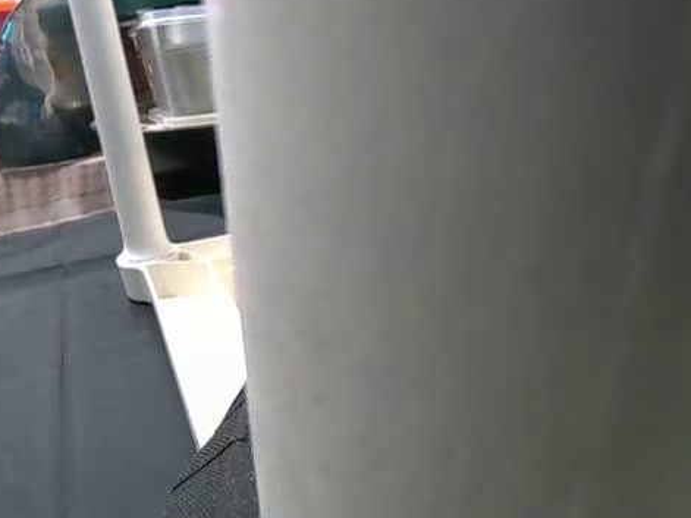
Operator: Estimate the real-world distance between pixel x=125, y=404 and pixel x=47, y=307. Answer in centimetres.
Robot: About 17.8 cm apart.
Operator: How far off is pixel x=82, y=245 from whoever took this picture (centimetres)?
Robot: Estimated at 61.3 cm.
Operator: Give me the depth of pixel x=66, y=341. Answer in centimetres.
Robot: I'd say 43.3 cm.
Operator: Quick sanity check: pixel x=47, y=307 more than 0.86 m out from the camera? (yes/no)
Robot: no
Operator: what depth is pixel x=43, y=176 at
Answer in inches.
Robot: Estimated at 39.7 in.
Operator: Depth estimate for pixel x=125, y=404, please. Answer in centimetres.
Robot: Roughly 36.0 cm from the viewpoint.
